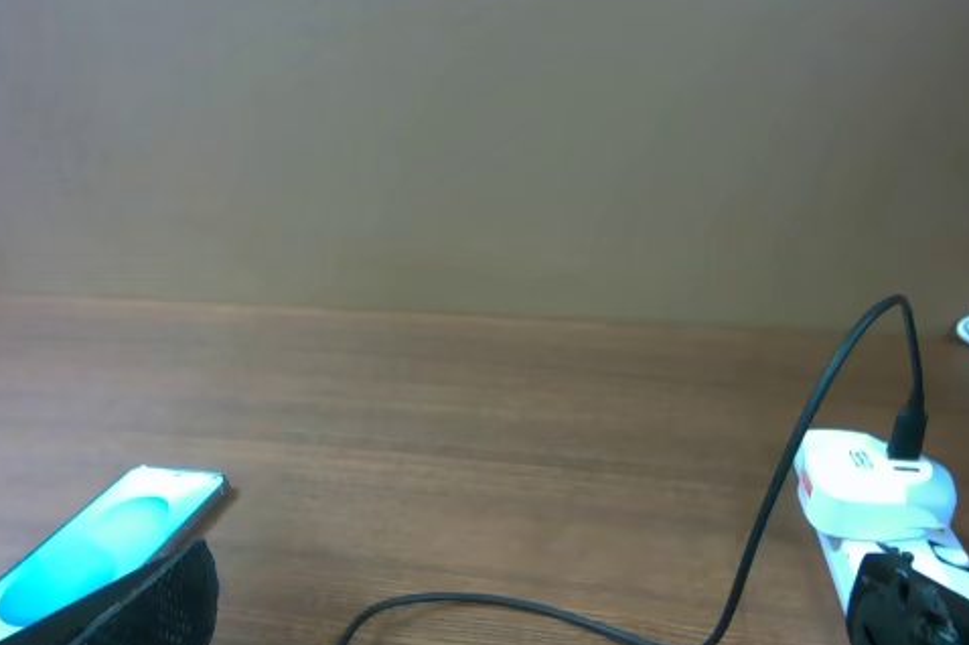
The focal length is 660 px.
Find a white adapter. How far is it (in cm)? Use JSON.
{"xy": [876, 497], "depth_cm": 32.1}
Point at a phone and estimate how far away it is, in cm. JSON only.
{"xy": [124, 528], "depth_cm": 36.3}
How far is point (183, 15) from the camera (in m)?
0.57
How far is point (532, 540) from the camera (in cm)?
36.9
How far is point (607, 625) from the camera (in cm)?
31.3
